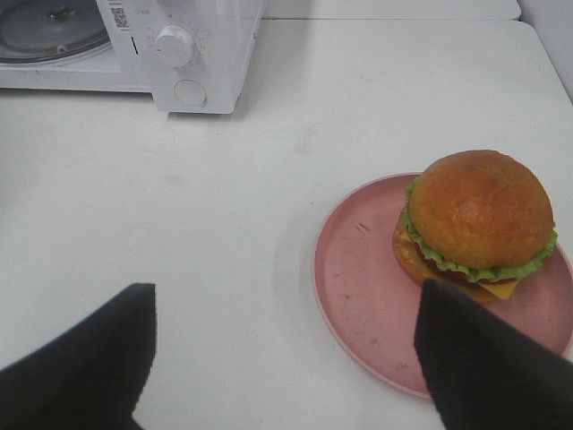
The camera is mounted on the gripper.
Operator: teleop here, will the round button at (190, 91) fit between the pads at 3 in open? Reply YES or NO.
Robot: YES
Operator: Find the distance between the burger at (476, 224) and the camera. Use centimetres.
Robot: Approximately 31.7 cm.
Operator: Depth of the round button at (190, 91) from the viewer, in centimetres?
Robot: Around 50.1 cm.
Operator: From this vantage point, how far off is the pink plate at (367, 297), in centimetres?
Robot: I'd say 38.4 cm.
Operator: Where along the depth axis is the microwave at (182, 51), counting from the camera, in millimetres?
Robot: About 443 mm.
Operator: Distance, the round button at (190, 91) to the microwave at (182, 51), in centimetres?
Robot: Just about 6.4 cm.
